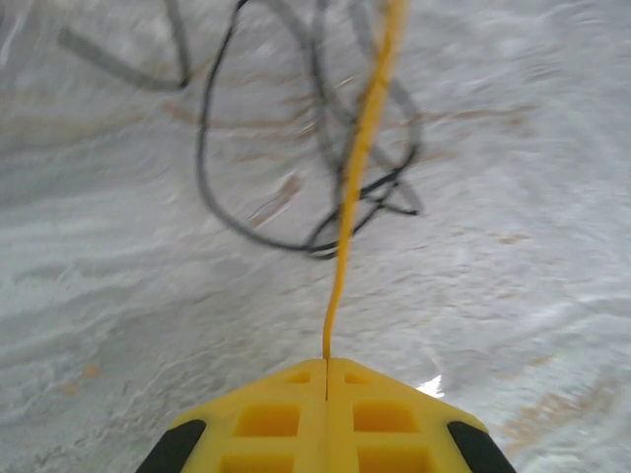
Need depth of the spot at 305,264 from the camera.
131 mm from the camera.
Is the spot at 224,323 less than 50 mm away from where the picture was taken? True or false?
false
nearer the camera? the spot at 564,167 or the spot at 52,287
The spot at 52,287 sits closer.
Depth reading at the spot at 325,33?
Looks like 144 mm.
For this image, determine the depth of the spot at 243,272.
Depth: 127 mm.
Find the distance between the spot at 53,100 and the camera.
Approximately 122 mm.
